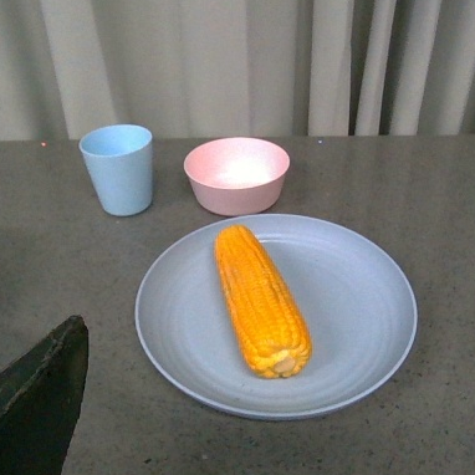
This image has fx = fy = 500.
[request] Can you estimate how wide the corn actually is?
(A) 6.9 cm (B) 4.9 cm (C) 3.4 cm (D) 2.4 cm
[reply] B
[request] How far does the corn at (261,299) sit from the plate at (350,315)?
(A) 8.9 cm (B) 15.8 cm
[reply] A
